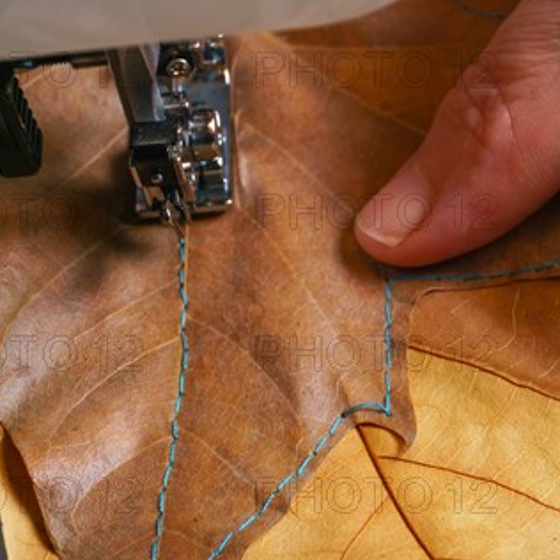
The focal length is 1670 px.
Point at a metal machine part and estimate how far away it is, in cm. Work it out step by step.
Location: (178, 126)
Edge pixels: (169, 43), (186, 218)
Size in the image = √((186 - 169)² + (218 - 43)²) = 176 px
Actual size ≈ 3.3 cm
Depth = focal length · actual size / size in the image = 1670 · 3.3 / 176 = 31.3 cm
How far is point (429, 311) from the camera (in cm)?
31.4
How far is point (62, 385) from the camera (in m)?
0.297
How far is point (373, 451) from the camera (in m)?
0.298
